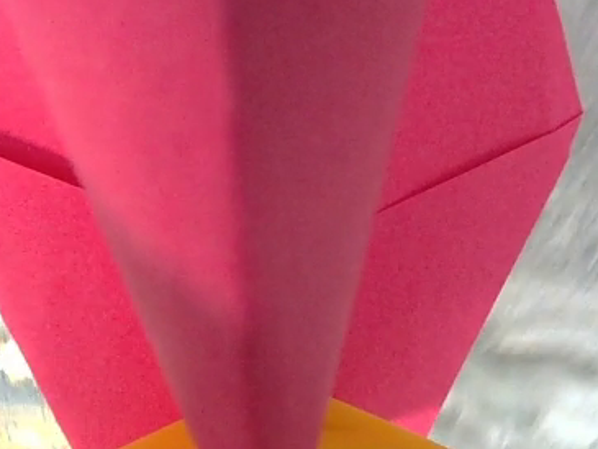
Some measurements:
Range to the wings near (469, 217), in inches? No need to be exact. 3 inches
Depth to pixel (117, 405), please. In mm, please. 91 millimetres
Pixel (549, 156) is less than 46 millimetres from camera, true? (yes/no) no
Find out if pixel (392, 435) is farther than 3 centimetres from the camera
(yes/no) yes
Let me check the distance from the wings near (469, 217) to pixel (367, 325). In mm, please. 20 millimetres
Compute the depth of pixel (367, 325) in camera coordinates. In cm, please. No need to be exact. 9 centimetres
